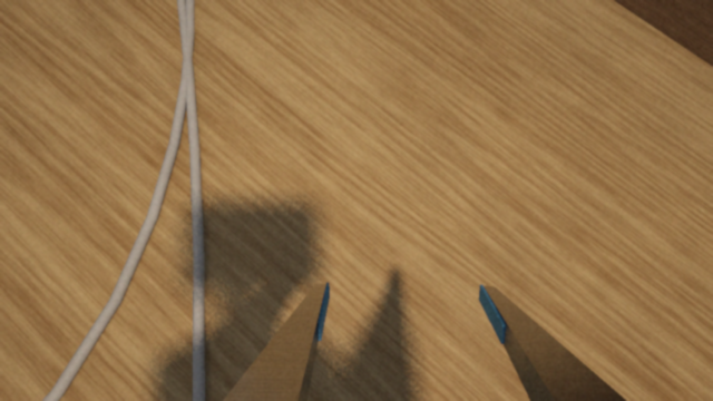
How far into the scene is the spot at [187, 280], counting from the camera? Reply in plain English.
Approximately 20.6 centimeters.
Next, the distance between the spot at [144, 329] and the spot at [583, 221]. Reply in plain English.
Somewhere around 23.5 centimeters.
Looking at this photo, is the spot at [144, 329] farther from the camera than the spot at [583, 221]? Answer yes or no.
no
How far is the spot at [686, 303] from me, looking through this camera? Reply in plain English.
Maybe 23.0 centimeters.
Depth to the spot at [423, 82], please. Reply in plain English.
Maybe 26.2 centimeters.
Measure the spot at [423, 82] to the spot at [700, 153], straight line. Reply in plain English.
About 17.8 centimeters apart.
Using depth, how far is the spot at [686, 303] from the spot at [187, 280]? Reply in plain English.
The distance is about 26.1 centimeters.
